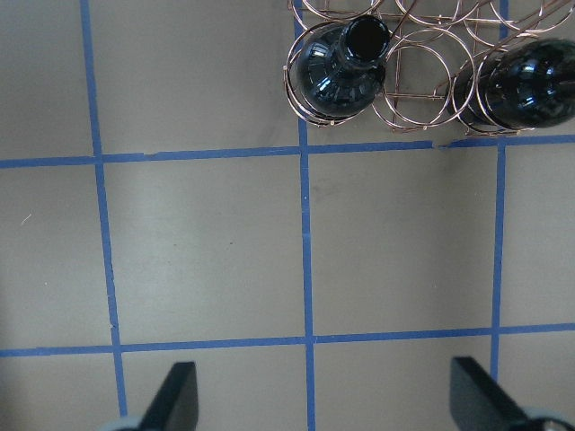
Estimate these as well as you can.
**Shift needed to aim at the bottle at column 324, row 76, excluding any forward motion (mm)? A rough figure will do.**
14 millimeters to the right, then 148 millimeters up

**After going 90 millimeters forward, am I still short of the bottle at column 324, row 76?**
yes

